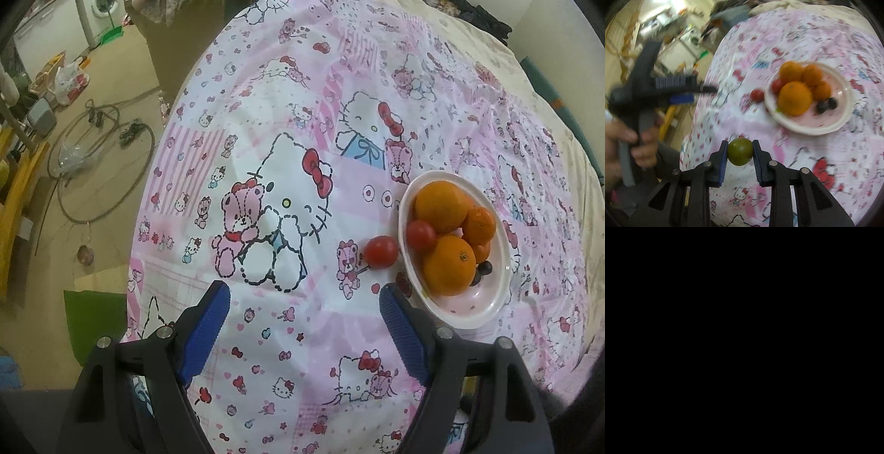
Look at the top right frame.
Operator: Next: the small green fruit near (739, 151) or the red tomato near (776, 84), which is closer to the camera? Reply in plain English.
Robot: The small green fruit is in front.
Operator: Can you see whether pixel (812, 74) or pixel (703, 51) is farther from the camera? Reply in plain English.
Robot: That would be pixel (703, 51).
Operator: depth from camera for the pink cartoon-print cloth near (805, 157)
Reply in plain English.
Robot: 14.4 cm or so.
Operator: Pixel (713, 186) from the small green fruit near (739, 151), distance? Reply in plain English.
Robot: Around 4.7 cm, point to point.
